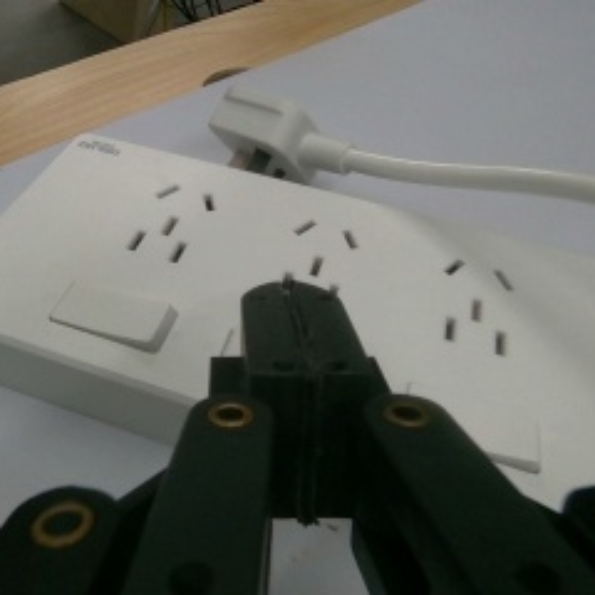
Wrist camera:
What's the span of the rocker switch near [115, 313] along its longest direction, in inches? 1.1in end to end.
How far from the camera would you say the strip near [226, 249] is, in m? Maybe 0.152m.
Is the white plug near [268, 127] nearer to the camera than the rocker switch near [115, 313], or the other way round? The nearer one is the rocker switch.
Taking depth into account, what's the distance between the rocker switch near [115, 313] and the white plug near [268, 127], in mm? Just about 87mm.
